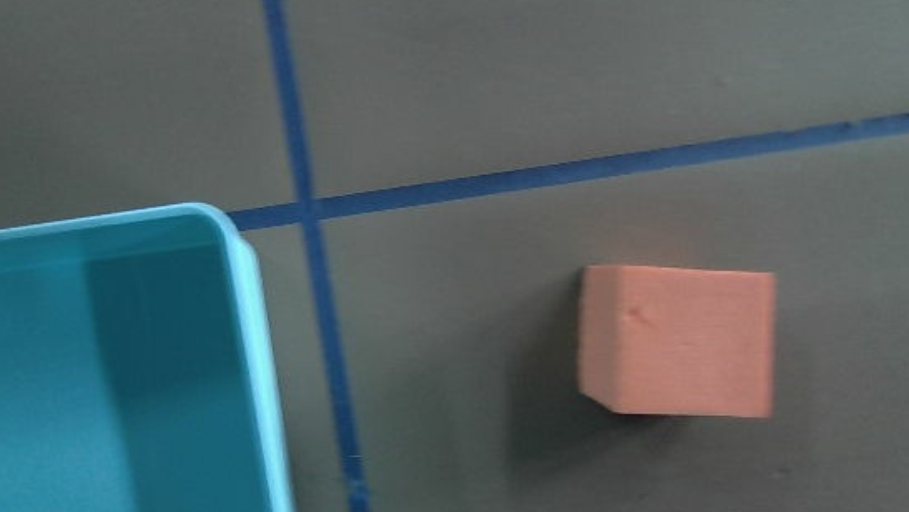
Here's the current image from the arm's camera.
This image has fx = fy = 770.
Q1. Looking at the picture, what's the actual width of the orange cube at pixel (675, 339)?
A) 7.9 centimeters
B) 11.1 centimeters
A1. A

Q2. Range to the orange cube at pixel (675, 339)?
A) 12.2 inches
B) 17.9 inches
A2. A

